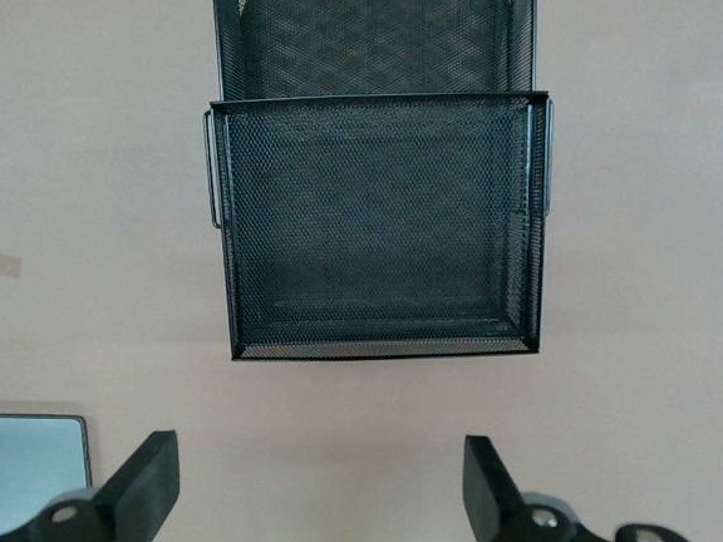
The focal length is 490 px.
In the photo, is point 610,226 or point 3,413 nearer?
point 610,226

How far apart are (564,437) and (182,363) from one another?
45.0 centimetres

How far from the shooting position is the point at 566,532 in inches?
3.96

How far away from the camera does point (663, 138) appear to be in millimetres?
507

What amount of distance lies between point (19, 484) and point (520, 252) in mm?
631

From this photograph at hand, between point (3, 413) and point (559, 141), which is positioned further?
point (3, 413)

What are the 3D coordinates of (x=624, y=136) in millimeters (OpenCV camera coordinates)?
(275, -141, 506)

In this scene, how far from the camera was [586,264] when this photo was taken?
0.531m

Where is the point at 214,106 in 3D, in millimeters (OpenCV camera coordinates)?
(-109, -122, 357)

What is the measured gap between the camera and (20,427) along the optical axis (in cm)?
56.2

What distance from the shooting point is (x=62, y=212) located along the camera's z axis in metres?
0.519

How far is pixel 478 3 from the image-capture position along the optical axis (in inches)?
18.83

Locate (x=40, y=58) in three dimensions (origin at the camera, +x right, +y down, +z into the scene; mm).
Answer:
(-329, -219, 490)

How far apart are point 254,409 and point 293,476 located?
9.5 cm

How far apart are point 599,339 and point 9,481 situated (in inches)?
28.03

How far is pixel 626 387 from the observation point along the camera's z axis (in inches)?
21.93

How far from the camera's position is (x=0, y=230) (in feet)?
1.712

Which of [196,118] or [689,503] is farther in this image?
[689,503]

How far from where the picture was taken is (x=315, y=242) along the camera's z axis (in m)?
0.518

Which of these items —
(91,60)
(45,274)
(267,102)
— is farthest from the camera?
(45,274)

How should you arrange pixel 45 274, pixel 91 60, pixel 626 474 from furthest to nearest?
pixel 626 474 → pixel 45 274 → pixel 91 60

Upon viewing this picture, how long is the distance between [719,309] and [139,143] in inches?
25.92

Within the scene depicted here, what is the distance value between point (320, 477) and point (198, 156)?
393mm
